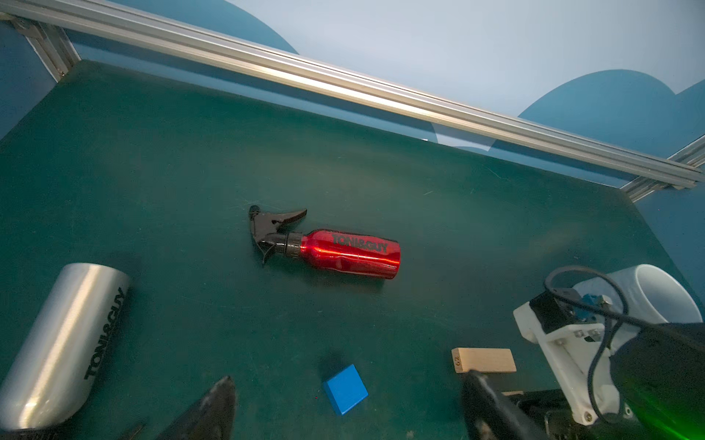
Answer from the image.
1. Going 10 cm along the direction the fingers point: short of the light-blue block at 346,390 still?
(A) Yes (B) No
B
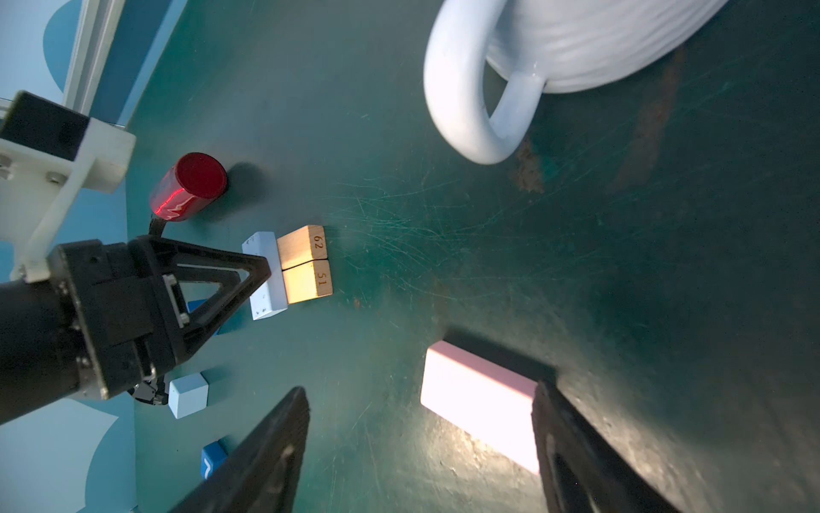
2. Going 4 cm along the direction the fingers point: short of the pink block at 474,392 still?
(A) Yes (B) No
B
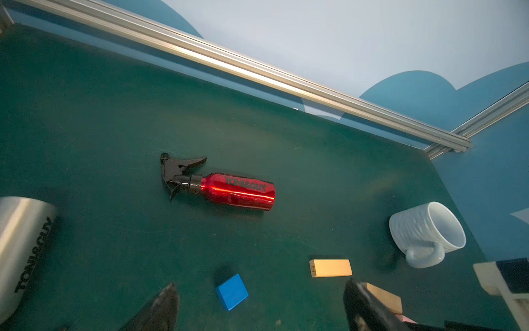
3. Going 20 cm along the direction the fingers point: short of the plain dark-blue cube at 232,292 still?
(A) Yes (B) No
B
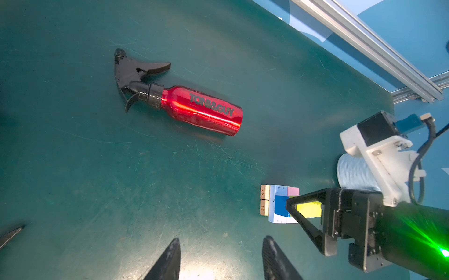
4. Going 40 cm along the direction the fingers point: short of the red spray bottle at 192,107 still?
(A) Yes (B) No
B
